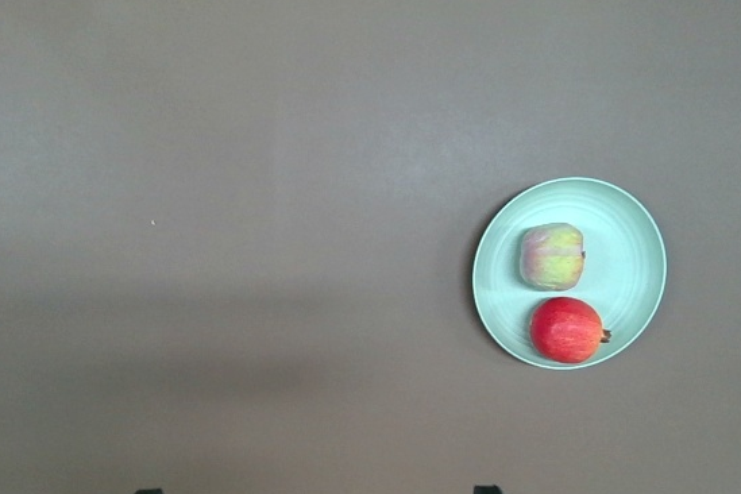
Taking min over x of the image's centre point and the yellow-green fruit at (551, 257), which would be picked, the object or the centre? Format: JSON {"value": "the centre"}
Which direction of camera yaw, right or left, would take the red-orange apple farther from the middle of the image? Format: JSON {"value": "left"}
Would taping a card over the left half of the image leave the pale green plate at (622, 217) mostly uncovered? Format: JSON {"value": "yes"}
